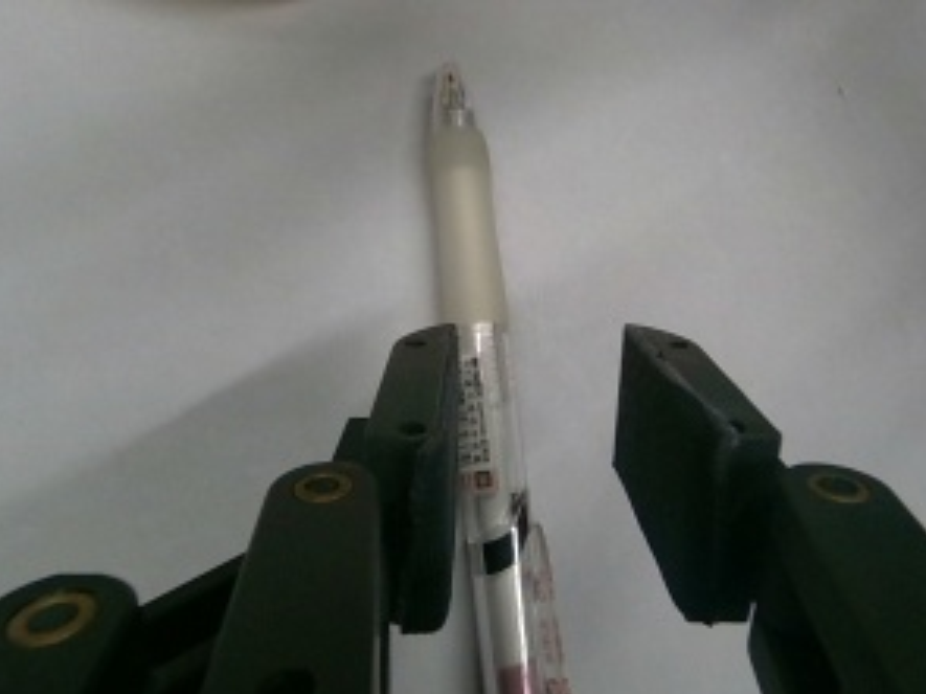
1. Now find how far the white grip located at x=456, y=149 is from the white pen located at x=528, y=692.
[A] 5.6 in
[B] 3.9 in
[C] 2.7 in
B
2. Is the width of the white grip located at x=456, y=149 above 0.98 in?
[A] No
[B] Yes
A
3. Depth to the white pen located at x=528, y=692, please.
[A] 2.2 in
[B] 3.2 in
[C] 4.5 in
C
